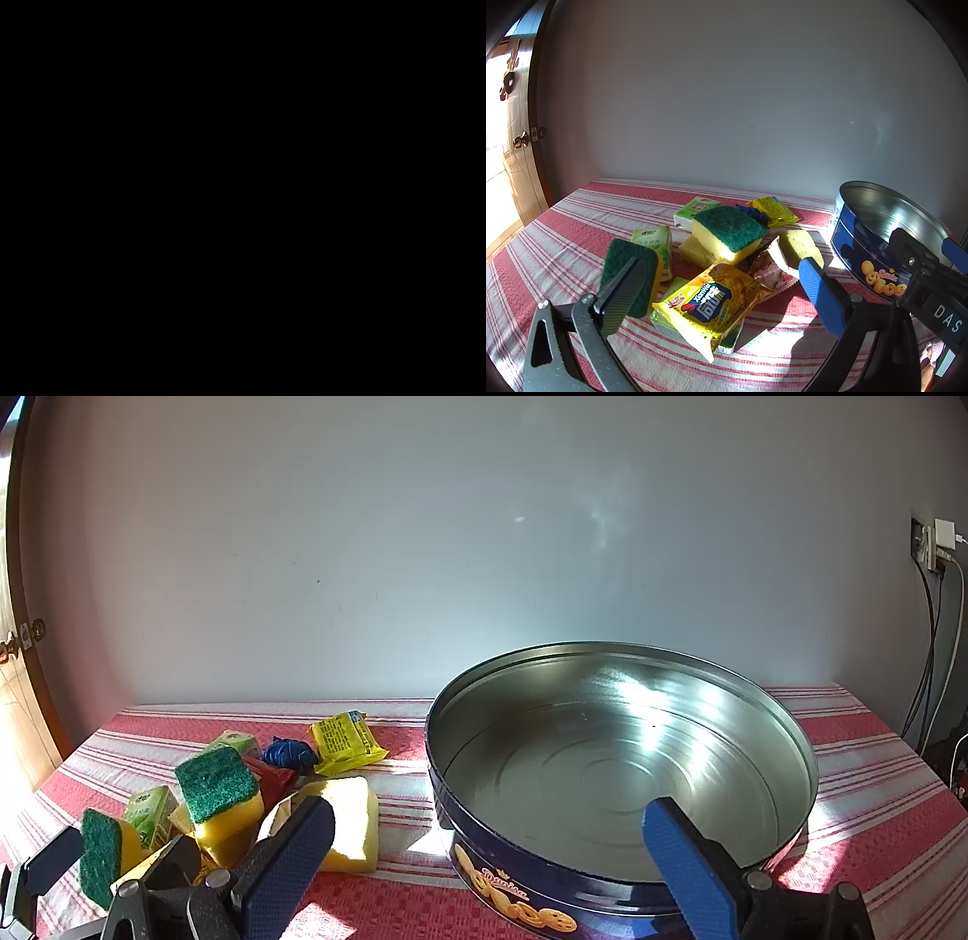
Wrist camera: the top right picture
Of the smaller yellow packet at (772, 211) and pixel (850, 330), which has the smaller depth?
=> Looking at the smaller yellow packet at (772, 211) and pixel (850, 330), the camera sits closer to pixel (850, 330).
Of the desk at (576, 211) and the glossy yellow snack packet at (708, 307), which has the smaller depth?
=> Looking at the desk at (576, 211) and the glossy yellow snack packet at (708, 307), the camera sits closer to the glossy yellow snack packet.
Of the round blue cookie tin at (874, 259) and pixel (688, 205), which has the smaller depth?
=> Looking at the round blue cookie tin at (874, 259) and pixel (688, 205), the camera sits closer to the round blue cookie tin at (874, 259).
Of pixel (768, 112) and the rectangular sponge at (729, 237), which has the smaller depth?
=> Looking at pixel (768, 112) and the rectangular sponge at (729, 237), the camera sits closer to the rectangular sponge at (729, 237).
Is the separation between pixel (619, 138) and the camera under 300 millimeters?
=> no
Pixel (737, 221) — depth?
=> From where the picture was taken, pixel (737, 221) is about 8.8 inches away.
